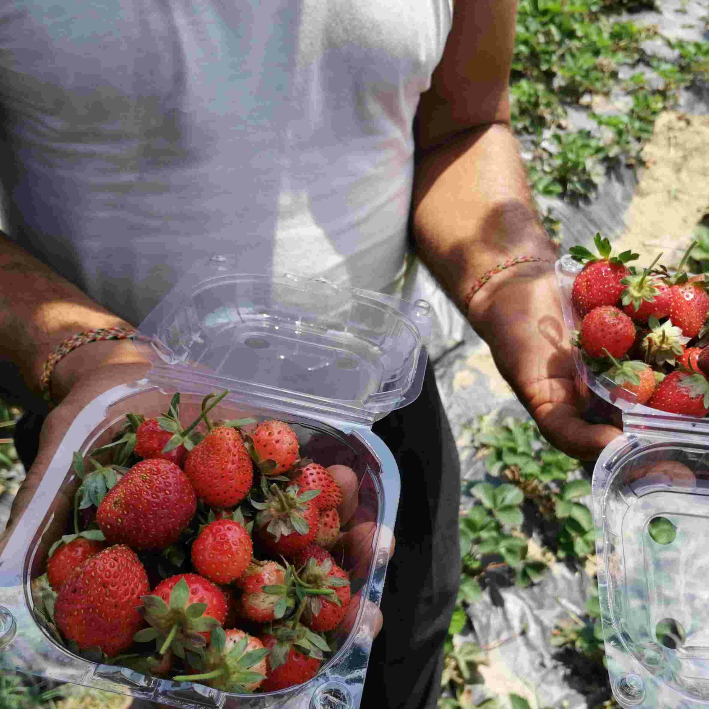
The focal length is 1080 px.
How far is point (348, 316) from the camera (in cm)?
54.7
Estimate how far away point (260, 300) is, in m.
0.535
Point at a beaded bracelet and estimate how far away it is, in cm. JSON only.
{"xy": [76, 345], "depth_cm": 47.1}
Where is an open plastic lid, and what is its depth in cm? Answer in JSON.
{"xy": [289, 342], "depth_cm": 54.4}
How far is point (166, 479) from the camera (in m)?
0.414
